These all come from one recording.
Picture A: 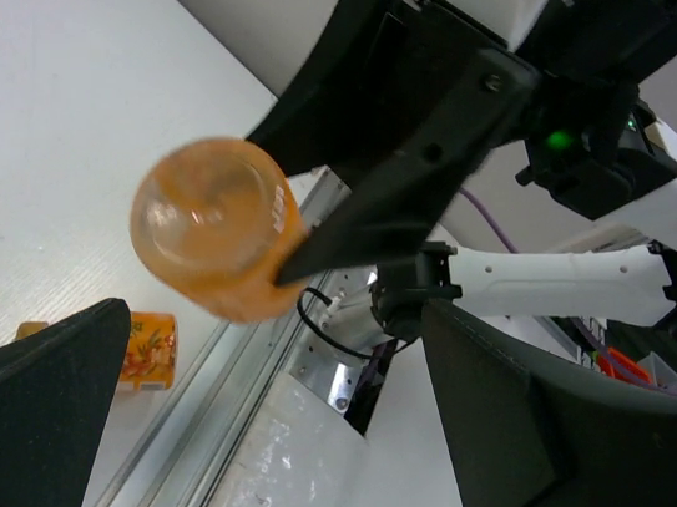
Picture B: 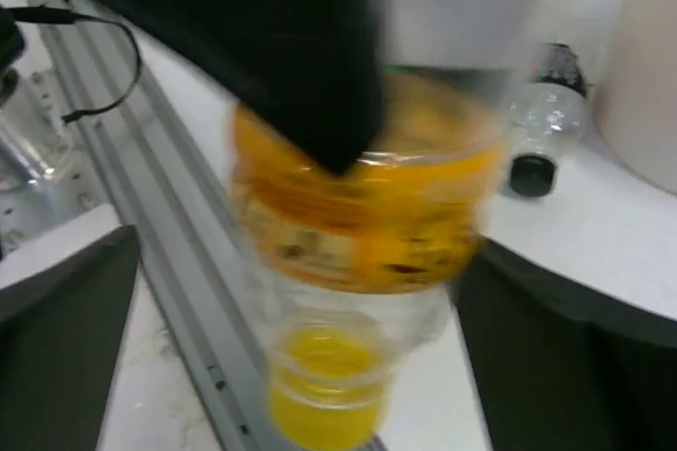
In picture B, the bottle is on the right.
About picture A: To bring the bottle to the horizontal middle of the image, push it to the right.
